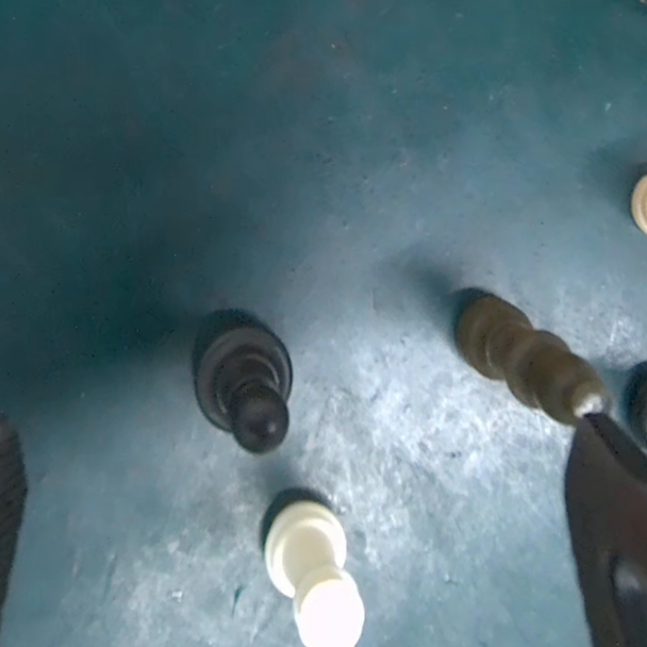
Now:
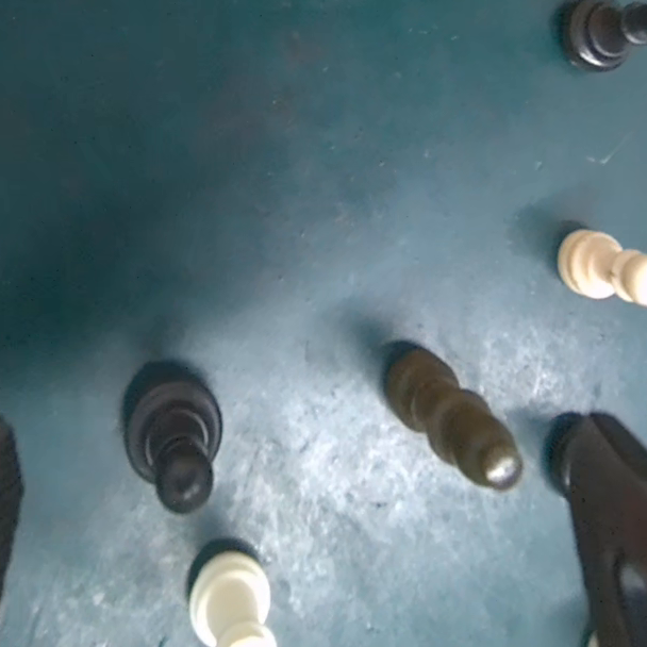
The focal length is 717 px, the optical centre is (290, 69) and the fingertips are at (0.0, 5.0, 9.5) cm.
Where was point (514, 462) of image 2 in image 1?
[601, 401]
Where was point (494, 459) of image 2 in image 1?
[581, 395]
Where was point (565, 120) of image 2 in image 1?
[636, 60]
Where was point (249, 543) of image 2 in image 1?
[322, 492]
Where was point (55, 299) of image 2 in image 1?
[120, 249]
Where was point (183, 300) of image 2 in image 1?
[247, 248]
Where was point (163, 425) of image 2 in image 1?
[233, 370]
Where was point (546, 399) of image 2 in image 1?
[624, 347]
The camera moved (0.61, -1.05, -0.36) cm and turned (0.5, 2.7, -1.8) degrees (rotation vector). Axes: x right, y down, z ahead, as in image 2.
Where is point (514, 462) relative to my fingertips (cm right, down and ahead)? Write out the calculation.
Same point in image 1: (601, 401)
Lens distortion: small, but non-square pixels can throw off triangulation
Estimated depth ~ 13.4 cm
Right of the camera ~ 4.2 cm
Down from the camera ~ 6.9 cm
Offset = (right, down, depth) - fingertips = (4.2, 6.9, 13.4) - (0.0, 5.0, 9.5) = (4.2, 1.9, 3.9) cm
Between the fingers? no
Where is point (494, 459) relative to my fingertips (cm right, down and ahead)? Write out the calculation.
Same point in image 1: (581, 395)
Lens distortion: small, but non-square pixels can throw off triangulation
Estimated depth ~ 13.4 cm
Right of the camera ~ 3.8 cm
Down from the camera ~ 6.8 cm
Offset = (right, down, depth) - fingertips = (3.8, 6.8, 13.4) - (0.0, 5.0, 9.5) = (3.8, 1.8, 3.9) cm
Between the fingers? no
